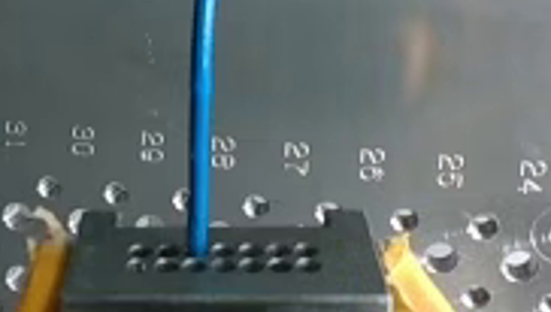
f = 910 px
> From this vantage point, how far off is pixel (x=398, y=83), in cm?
23.5 centimeters
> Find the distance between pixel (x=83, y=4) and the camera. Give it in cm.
23.9 centimeters
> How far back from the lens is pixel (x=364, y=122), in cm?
23.9 centimeters
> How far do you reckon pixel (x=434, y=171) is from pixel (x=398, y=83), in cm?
2.5 centimeters
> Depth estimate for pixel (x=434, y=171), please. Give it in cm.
24.1 centimeters
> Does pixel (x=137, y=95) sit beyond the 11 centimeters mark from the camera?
Yes
